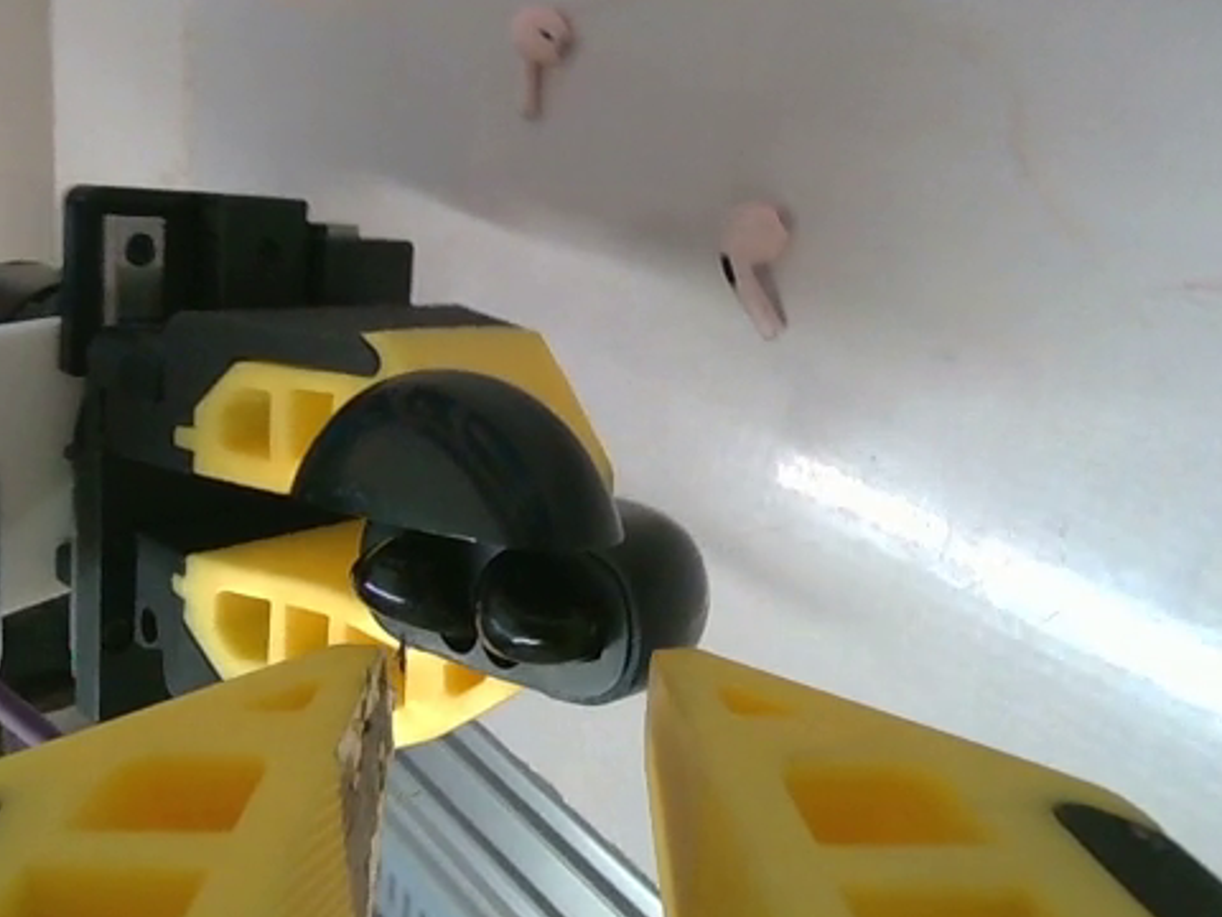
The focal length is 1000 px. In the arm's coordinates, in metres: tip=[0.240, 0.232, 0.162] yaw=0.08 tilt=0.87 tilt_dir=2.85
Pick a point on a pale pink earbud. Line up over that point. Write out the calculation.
Pale pink earbud: at (754, 230)
Going straight down, the gripper lands at: (1101, 413)
Error right in the image: about -0.078 m
Error up in the image: about 0.030 m
Image right, in the arm's axes = (cos(yaw), sin(yaw)) = (cos(0.08), sin(0.08)) = (0.997, 0.080)
Image up, in the arm's axes = (-sin(yaw), cos(yaw)) = (-0.080, 0.997)
Move = error right * image right + error up * image up = -0.078 * (0.997, 0.080) + 0.030 * (-0.080, 0.997) = (-0.080, 0.024) m
Target = tip + move = (0.240, 0.232) + (-0.080, 0.024) = (0.160, 0.256) m
Distance to move = sqrt((-0.080)^2 + 0.024^2) = 0.084 m
Lined up already (within 0.02 m)? 0.084 >= 0.02, so no
